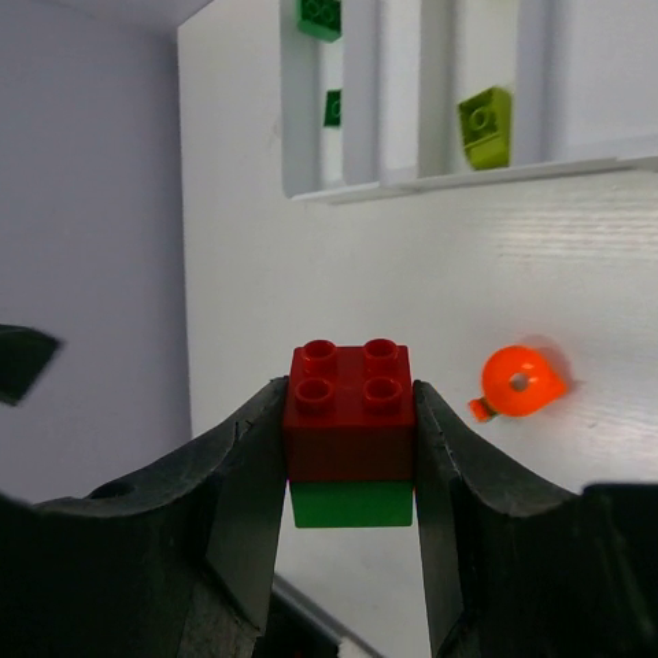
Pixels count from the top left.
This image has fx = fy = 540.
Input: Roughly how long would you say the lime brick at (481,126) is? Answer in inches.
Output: 2 in
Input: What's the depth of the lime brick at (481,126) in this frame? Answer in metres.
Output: 0.36 m
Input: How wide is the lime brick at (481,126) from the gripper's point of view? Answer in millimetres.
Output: 35 mm
